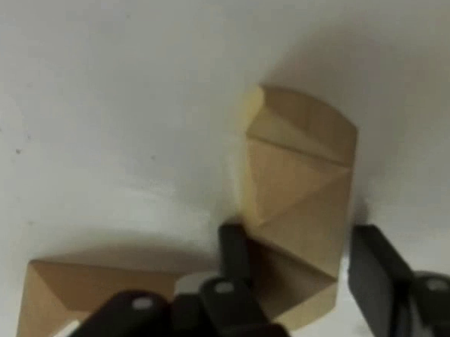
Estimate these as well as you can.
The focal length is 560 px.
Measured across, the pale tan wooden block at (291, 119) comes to 14 millimetres.
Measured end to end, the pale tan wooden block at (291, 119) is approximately 29 millimetres.
